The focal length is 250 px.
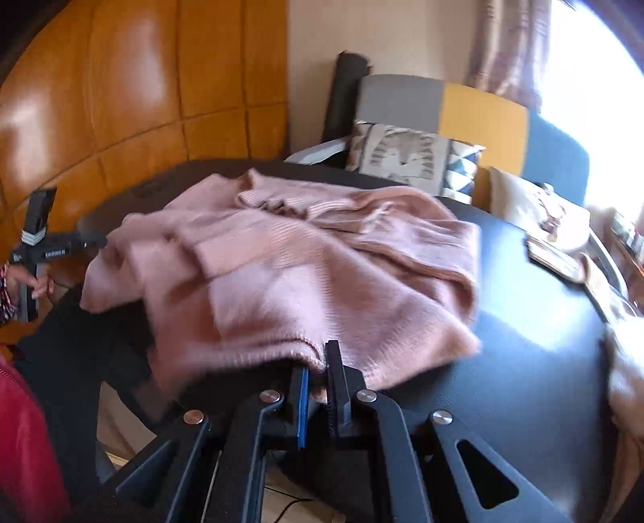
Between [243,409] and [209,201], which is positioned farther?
[209,201]

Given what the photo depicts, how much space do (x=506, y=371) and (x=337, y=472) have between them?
0.174m

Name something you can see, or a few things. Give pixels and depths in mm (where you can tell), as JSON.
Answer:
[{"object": "flat booklet", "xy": [552, 254]}, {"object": "table", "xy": [523, 342], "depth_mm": 191}]

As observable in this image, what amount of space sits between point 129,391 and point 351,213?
0.317 meters

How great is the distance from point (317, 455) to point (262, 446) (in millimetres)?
96

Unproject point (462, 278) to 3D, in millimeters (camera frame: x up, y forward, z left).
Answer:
(3, 215, -143)

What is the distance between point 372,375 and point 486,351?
135 millimetres

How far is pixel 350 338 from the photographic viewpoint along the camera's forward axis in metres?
0.162

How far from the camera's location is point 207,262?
0.549ft

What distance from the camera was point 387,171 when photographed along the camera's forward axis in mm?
812

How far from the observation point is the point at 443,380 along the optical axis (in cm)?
17.2

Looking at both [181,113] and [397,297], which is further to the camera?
[181,113]

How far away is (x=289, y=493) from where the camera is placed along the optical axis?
113mm

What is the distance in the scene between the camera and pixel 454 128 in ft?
2.335

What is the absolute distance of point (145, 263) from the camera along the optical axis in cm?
17.1

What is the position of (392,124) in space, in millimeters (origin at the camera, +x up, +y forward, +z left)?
(628, 825, -306)

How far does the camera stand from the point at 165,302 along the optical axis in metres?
0.164

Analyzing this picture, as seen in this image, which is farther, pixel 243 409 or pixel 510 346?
pixel 510 346
